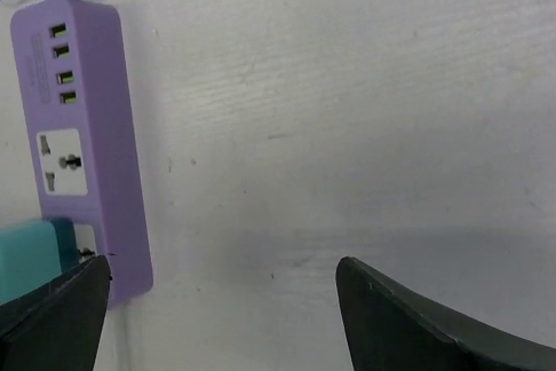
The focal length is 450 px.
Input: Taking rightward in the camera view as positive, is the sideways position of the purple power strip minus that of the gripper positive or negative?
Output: negative
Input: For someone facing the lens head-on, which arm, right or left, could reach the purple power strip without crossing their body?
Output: right
